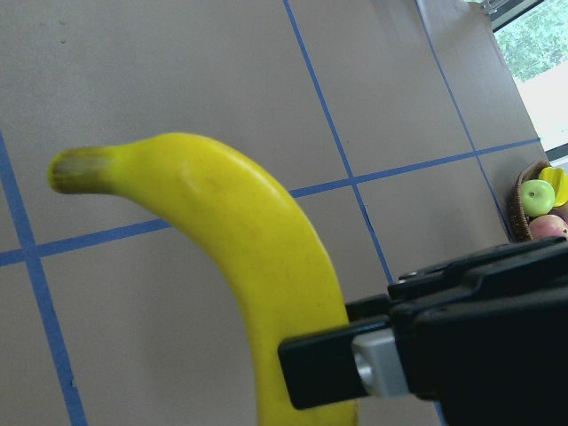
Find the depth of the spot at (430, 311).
3.8 in

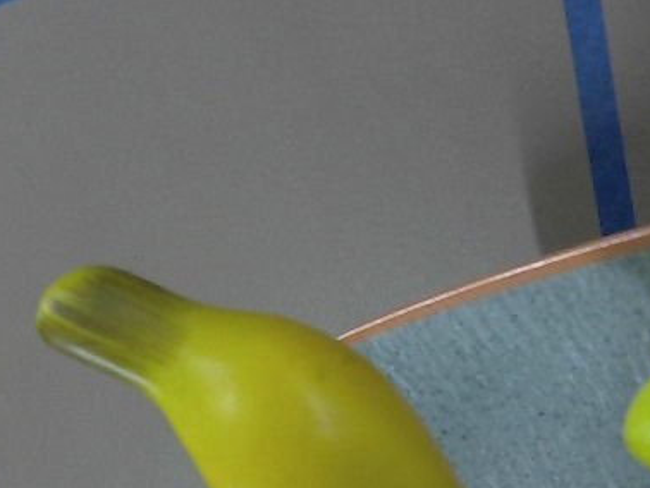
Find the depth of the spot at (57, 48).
13.3 in

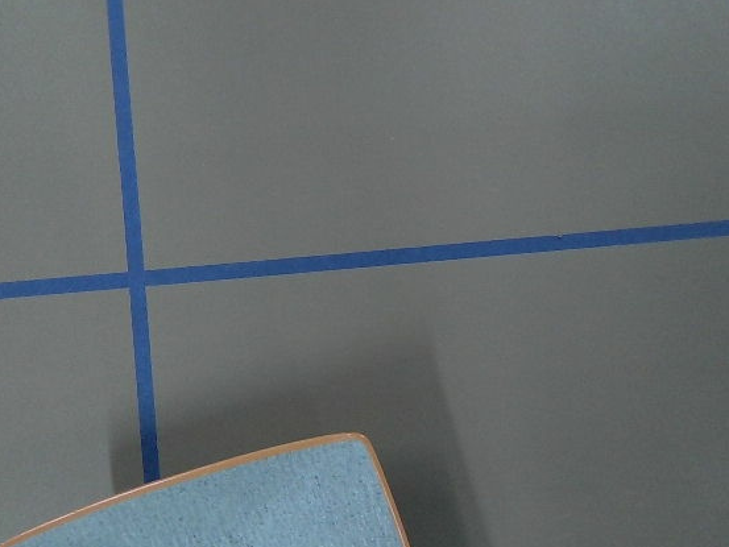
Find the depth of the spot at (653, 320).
15.8 in

